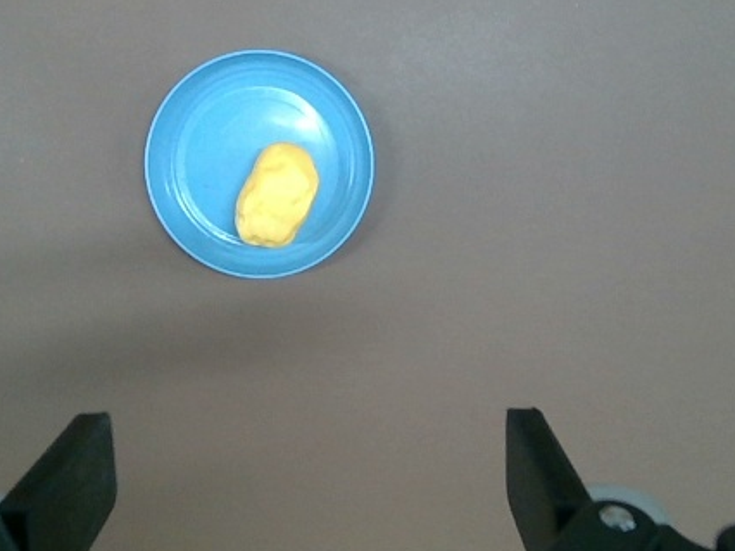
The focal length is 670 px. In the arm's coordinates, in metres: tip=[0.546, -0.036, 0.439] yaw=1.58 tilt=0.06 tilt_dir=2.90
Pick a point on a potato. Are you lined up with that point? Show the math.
Potato: pixel (273, 194)
Going straight down, the gripper lands at: (331, 216)
Gap right in the image ≈ -0.048 m
Gap up in the image ≈ 0.023 m
Image right, in the arm's axes = (cos(yaw), sin(yaw)) = (cos(1.58), sin(1.58)) = (-0.009, 1.000)
Image up, in the arm's axes = (-sin(yaw), cos(yaw)) = (-1.000, -0.009)
Move = gap right · image right + gap up · image up = -0.048 · (-0.009, 1.000) + 0.023 · (-1.000, -0.009) = (-0.023, -0.048) m
Target = tip + move = (0.546, -0.036) + (-0.023, -0.048) = (0.523, -0.084) m
Distance to move = √((-0.023)² + (-0.048)²) = 0.053 m
Lined up (within 0.02 m)? 0.053 ≥ 0.02, so no
